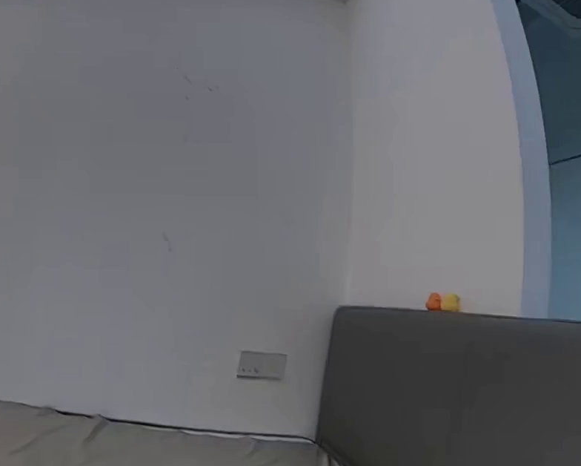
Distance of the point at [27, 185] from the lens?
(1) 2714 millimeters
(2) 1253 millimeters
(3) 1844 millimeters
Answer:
2
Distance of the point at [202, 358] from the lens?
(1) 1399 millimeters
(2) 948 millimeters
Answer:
1
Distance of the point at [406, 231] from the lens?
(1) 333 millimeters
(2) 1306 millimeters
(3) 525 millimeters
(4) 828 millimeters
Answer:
2
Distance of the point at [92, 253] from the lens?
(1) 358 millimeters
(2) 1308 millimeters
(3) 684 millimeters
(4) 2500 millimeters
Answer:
2
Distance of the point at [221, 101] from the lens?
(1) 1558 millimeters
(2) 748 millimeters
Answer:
1
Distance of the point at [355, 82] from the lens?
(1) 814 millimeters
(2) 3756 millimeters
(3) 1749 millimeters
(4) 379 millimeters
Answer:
3
